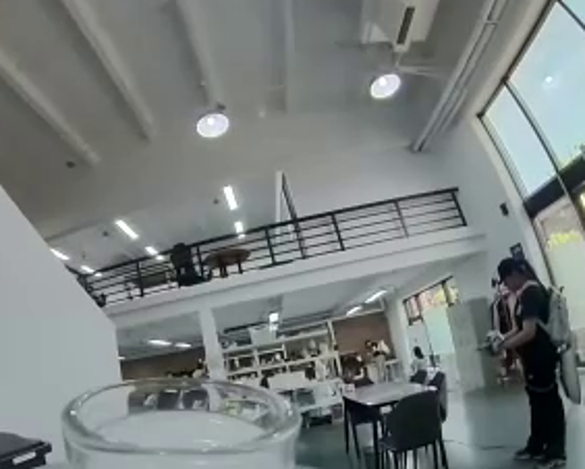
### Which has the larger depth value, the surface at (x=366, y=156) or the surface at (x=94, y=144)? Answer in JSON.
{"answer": "surface at (x=366, y=156)"}

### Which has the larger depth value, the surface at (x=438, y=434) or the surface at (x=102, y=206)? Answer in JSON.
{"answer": "surface at (x=102, y=206)"}

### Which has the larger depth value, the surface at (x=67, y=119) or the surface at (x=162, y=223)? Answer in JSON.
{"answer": "surface at (x=162, y=223)"}

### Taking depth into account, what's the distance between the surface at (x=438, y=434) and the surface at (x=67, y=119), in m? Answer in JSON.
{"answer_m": 6.48}

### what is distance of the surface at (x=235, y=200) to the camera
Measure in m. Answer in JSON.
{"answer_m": 7.40}

